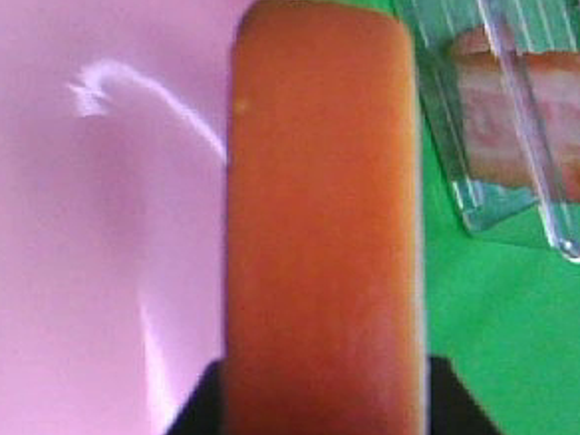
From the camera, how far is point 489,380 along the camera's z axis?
326mm

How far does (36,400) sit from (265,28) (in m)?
0.16

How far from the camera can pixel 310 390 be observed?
0.09m

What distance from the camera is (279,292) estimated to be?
0.09m

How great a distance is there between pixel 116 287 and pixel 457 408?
6.17 inches

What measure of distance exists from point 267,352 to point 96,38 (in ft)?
0.56

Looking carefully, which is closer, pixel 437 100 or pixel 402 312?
pixel 402 312

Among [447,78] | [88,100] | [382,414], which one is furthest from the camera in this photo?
[447,78]

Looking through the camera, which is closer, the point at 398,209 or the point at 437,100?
the point at 398,209

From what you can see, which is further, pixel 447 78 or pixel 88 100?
pixel 447 78

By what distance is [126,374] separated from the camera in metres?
0.25

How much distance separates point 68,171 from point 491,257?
152 millimetres

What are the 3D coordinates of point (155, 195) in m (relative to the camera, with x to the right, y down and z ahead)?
(-0.034, -0.006, 0.252)

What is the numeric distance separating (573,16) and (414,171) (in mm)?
284

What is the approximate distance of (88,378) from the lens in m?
0.24

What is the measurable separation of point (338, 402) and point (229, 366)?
10 mm

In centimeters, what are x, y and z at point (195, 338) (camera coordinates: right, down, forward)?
(-2.4, 3.1, 25.4)

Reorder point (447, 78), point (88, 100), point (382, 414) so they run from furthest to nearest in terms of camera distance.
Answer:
point (447, 78), point (88, 100), point (382, 414)

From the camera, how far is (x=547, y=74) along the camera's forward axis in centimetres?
26.6

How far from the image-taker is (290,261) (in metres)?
0.09

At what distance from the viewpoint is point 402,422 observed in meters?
0.09

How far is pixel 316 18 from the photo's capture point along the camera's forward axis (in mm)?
98

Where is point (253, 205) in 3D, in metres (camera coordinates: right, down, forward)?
(-0.003, -0.001, 0.090)
